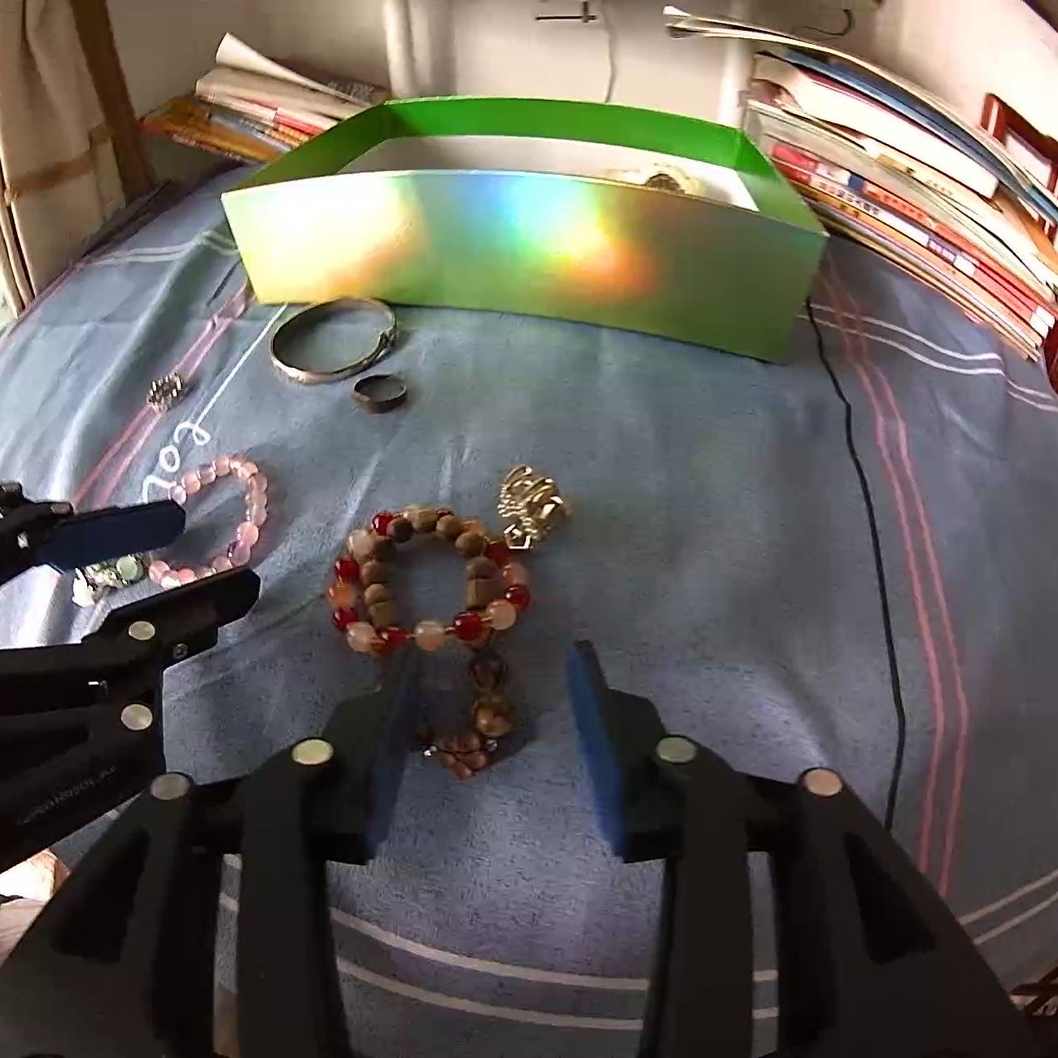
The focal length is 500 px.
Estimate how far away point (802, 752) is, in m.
0.116
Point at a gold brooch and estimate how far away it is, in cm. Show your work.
Pixel: (533, 501)
Opposite edges: (503, 531), (550, 478)
Apparent size = sqrt((550 - 503)^2 + (531 - 478)^2) = 71 px
Real size: about 2.3 cm
Depth = focal length * real size / apparent size = 500 * 2.3 / 71 = 16.2 cm
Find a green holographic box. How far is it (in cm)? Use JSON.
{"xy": [528, 243], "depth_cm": 18.5}
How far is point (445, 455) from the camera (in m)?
0.178
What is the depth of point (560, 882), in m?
0.104
